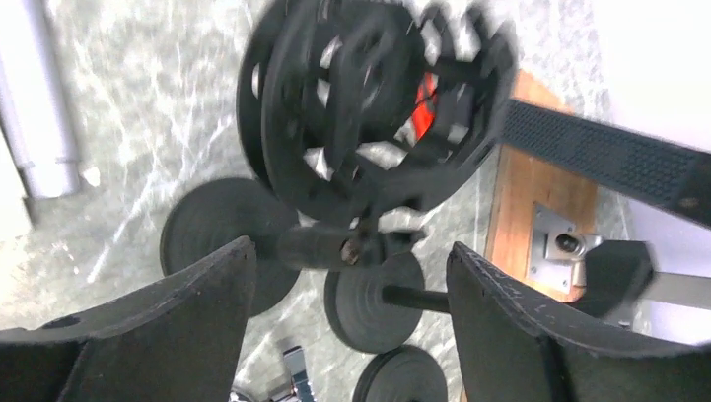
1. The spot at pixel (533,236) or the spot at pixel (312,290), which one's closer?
spot at pixel (312,290)
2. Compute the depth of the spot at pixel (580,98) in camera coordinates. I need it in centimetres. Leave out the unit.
66.5
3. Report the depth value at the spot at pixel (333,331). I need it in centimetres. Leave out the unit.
37.9
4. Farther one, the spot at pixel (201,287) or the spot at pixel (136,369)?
spot at pixel (201,287)
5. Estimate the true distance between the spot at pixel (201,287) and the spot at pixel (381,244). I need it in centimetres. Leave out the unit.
9.8
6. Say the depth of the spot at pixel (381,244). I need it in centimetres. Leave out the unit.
18.7
